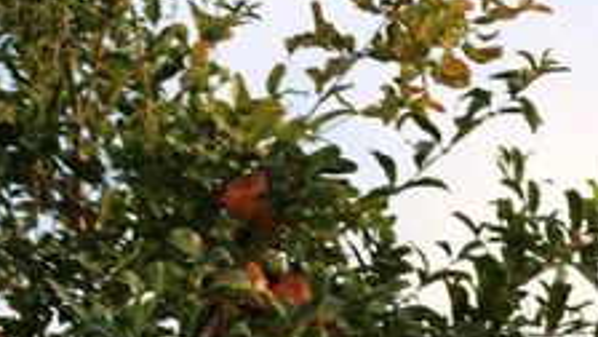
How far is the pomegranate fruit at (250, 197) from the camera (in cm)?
577.3
